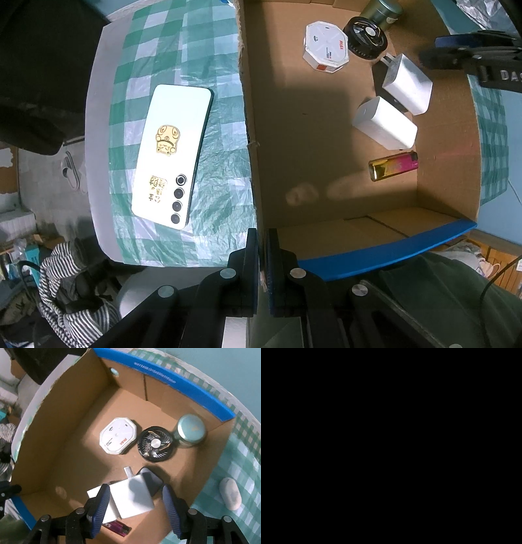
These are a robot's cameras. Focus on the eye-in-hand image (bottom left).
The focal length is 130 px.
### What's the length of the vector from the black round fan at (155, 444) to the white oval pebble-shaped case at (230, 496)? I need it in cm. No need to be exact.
17cm

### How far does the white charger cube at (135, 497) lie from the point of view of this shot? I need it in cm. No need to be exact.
16cm

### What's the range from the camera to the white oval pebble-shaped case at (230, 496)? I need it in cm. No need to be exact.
18cm

